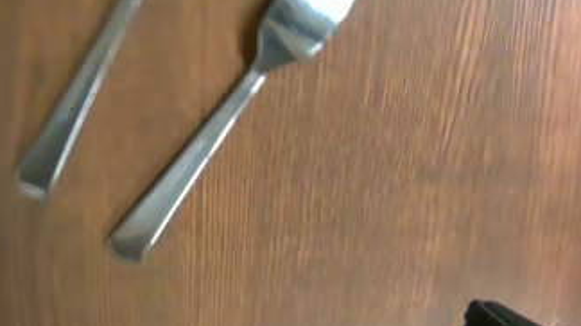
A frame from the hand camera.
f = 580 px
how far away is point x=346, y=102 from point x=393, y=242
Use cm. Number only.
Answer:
7.0
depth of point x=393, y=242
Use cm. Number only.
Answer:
28.4
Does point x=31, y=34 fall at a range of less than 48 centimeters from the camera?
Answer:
Yes
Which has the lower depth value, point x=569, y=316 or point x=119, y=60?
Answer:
point x=119, y=60
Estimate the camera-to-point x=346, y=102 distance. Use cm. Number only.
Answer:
26.1
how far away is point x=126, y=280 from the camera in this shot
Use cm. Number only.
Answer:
28.6
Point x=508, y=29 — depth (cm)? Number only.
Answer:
25.3
